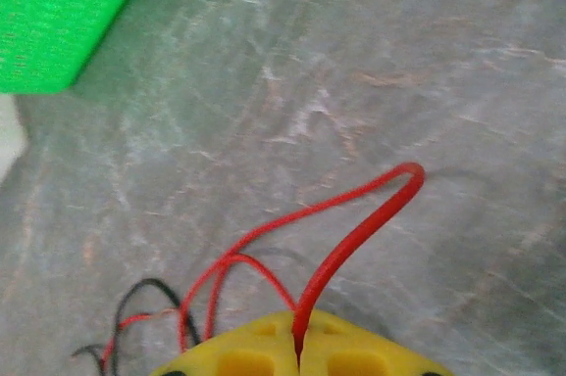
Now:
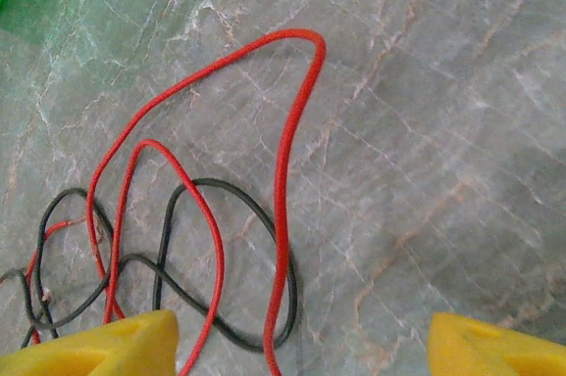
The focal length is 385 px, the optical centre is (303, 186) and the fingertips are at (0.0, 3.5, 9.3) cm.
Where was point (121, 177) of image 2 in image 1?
[211, 283]
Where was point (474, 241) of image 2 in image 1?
out of view
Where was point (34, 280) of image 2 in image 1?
[110, 367]
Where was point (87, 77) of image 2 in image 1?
[171, 165]
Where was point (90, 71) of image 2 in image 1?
[175, 159]
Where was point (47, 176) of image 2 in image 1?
[127, 260]
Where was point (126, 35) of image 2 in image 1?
[216, 127]
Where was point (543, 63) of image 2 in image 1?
out of view
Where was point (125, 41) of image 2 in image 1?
[215, 133]
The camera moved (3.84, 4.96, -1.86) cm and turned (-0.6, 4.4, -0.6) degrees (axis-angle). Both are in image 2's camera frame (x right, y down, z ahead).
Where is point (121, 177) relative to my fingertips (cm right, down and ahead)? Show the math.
In image 1: (211, 283)
Lens distortion: small
With the camera's turn undone = (211, 283) rotated by (0.6, -4.4, 0.6) degrees = (178, 280)
Shift in y = 280 - 177 = 103 px
Pixels from centre = 280 - 186 = 94 px
Depth = (focal length * move down - pixels from centre * move ahead) / shift = (385 * 4.96 - 94 * (-1.86)) / 103 = (1909.6 - (-174.84)) / 103 = 2084.44 / 103 = 20.2 cm
Right of the camera = (x - centre x) * depth / focal length = (121 - 303) * 20.2 / 385 = -9.5 cm
Down from the camera = (y - centre y) * depth / focal length = (177 - 186) * 20.2 / 385 = -0.5 cm
Offset = (right, down, depth) - fingertips = (-9.5, -0.5, 20.2) - (0.0, 3.5, 9.3) = (-9.5, -4.0, 10.9) cm
Between the fingers? no
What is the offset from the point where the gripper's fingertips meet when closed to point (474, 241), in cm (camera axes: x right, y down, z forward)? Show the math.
In image 1: out of view, so can't triangulate
Depth ≈ 11.6 cm
Right of the camera = (x - centre x) * depth / focal length = (474 - 303) * 11.6 / 385 = 5.2 cm
Down from the camera = (y - centre y) * depth / focal length = (241 - 186) * 11.6 / 385 = 1.7 cm
Offset = (right, down, depth) - fingertips = (5.2, 1.7, 11.6) - (0.0, 3.5, 9.3) = (5.2, -1.8, 2.3) cm
Between the fingers? no
